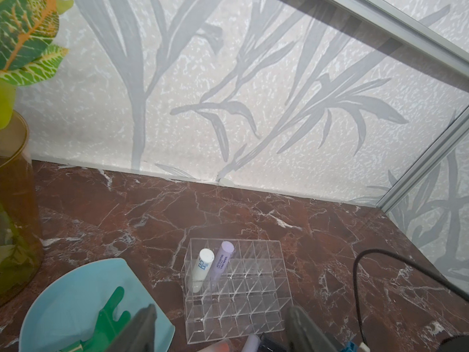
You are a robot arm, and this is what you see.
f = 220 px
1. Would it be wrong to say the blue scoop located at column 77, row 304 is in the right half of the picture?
yes
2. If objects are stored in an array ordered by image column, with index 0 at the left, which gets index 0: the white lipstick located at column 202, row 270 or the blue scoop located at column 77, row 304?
the blue scoop
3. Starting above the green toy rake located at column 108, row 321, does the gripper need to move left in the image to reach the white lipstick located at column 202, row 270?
no
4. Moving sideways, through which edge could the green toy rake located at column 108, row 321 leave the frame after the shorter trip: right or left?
left
